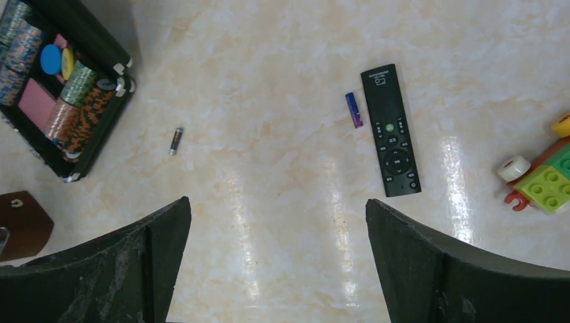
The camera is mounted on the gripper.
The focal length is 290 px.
real length of the slim black remote control at 382,93? Round it.
Approximately 6 inches
Please tell me whether the slim grey battery at 179,131 or the slim black remote control at 382,93 is farther from the camera.
The slim grey battery
